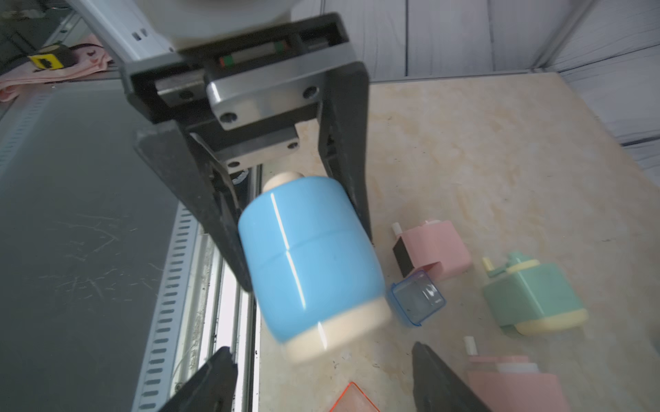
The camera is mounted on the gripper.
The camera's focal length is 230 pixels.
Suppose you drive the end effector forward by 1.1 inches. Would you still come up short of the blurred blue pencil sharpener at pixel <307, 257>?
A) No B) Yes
A
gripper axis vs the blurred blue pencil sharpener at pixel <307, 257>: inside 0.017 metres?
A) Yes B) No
B
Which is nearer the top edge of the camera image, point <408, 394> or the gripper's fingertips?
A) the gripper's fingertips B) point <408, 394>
A
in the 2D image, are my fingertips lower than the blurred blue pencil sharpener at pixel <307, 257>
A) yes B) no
A
